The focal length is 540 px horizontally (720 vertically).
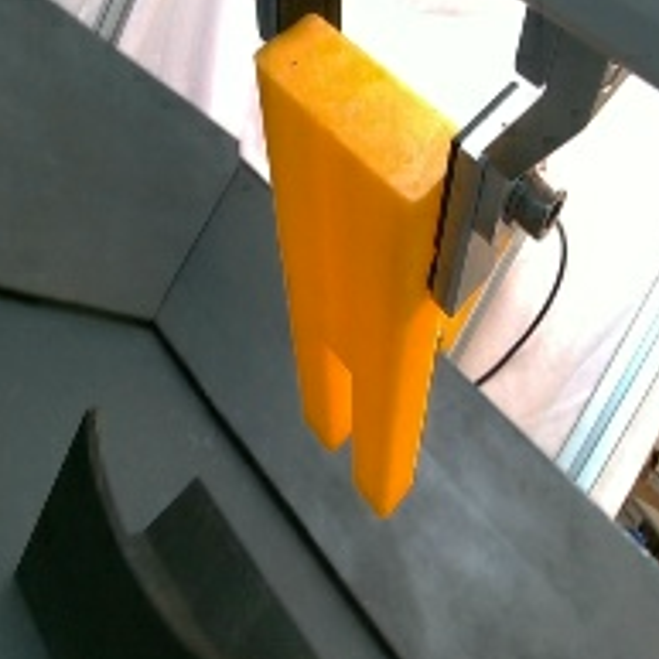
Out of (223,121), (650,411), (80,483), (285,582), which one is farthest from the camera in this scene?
(223,121)

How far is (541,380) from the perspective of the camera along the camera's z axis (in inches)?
23.11

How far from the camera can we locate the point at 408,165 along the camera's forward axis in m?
0.11

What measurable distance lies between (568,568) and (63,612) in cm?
37.3

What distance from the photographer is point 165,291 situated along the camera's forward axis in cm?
56.6

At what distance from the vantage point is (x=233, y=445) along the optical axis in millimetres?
491

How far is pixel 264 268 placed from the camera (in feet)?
1.95

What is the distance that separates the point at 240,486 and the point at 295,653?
16.8 cm

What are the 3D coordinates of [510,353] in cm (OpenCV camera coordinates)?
(20.6, 2.0, 60.4)

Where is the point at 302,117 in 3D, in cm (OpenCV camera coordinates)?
(-0.6, -3.7, 12.2)

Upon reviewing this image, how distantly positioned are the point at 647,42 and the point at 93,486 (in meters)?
0.24

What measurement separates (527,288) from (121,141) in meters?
0.46

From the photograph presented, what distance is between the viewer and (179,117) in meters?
0.60

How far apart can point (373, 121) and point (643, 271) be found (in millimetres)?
533

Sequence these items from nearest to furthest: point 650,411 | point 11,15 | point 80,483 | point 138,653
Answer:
point 138,653 → point 80,483 → point 11,15 → point 650,411

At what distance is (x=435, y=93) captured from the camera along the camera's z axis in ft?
2.30

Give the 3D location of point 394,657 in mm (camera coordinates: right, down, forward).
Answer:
(49, 183, 402)

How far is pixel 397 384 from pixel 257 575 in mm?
198

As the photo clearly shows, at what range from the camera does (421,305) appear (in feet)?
0.43

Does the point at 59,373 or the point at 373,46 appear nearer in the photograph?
the point at 59,373

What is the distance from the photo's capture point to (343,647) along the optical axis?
1.257 feet

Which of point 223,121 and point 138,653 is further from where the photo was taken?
point 223,121

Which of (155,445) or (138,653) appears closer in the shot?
(138,653)
